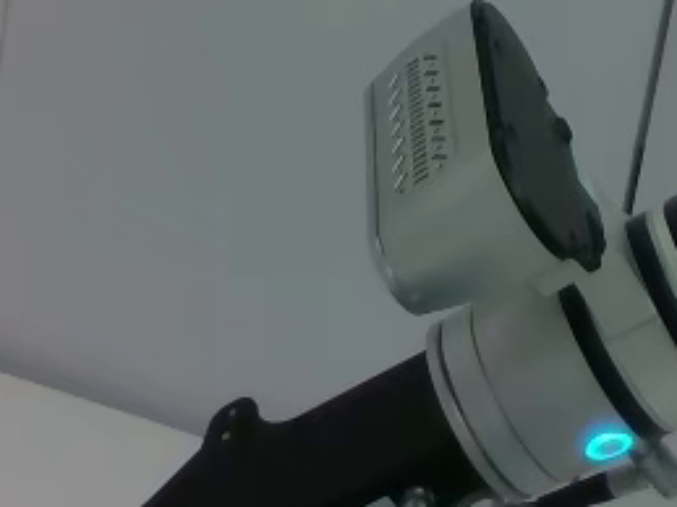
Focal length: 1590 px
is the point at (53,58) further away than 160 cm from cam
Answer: No.
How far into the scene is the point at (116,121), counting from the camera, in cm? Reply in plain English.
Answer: The point at (116,121) sits about 93.7 cm away.
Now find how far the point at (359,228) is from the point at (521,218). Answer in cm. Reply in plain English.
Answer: About 48.5 cm, straight-line.
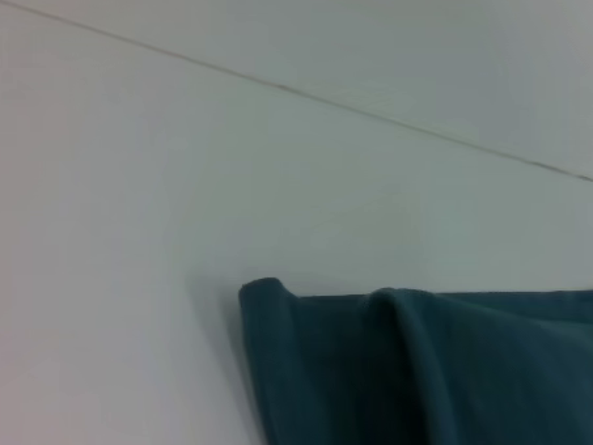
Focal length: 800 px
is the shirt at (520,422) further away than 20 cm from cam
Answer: Yes.
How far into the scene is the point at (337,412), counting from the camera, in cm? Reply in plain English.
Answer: The point at (337,412) sits about 23.3 cm away.
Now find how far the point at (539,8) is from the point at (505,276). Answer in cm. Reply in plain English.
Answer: About 30.4 cm, straight-line.
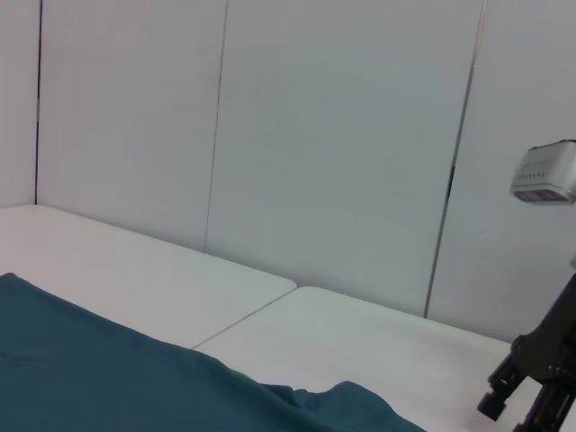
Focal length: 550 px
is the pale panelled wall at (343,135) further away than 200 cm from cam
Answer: No.
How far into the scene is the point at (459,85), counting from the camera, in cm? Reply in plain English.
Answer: The point at (459,85) sits about 74.5 cm away.
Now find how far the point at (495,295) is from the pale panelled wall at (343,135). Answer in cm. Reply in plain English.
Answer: About 31.4 cm, straight-line.
